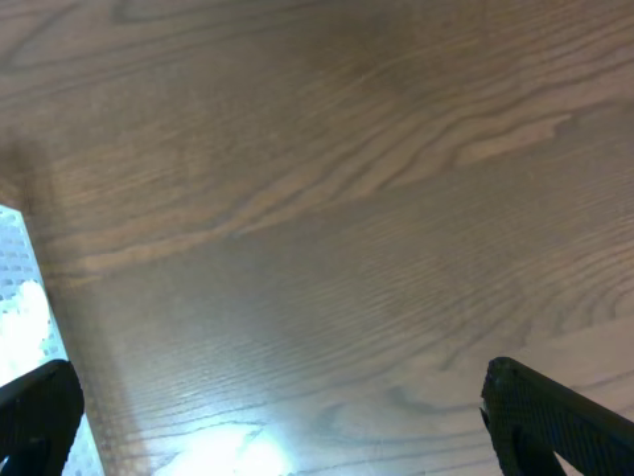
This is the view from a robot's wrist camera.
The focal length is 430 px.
Work out how far the spot at pixel column 544, row 135 is from the camera's viewpoint. No need to be exact.
0.43 meters

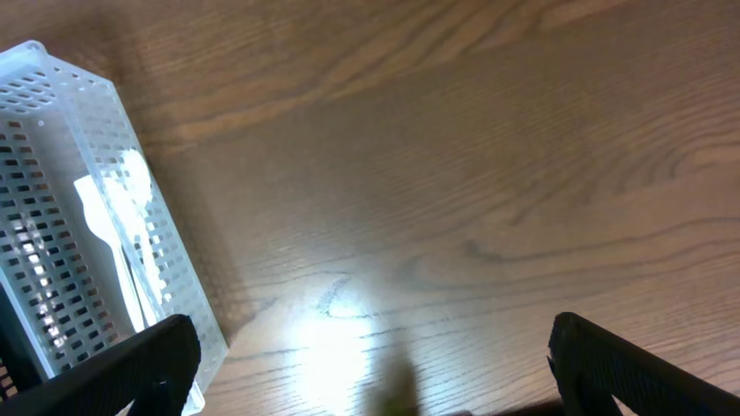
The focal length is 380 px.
Work out how far the spot at pixel column 89, row 265 is from the camera's viewpoint. No need to be exact.
0.40 meters

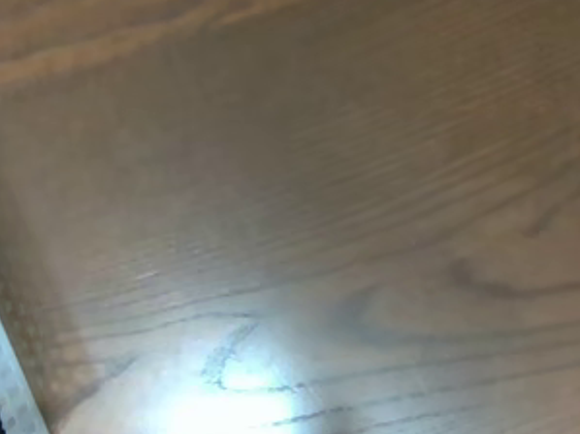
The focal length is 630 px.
Work out how far the spot at pixel column 183, row 72 is from the camera's viewpoint. No need to be exact.
0.38 meters

